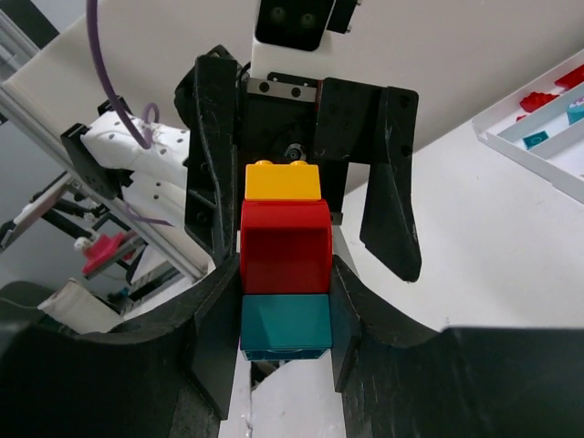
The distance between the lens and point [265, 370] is 54.4 cm.
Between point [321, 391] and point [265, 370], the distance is 12.1 cm.
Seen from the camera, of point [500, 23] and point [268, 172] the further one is point [500, 23].
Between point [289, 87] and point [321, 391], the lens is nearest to point [289, 87].
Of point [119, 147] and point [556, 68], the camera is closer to point [119, 147].
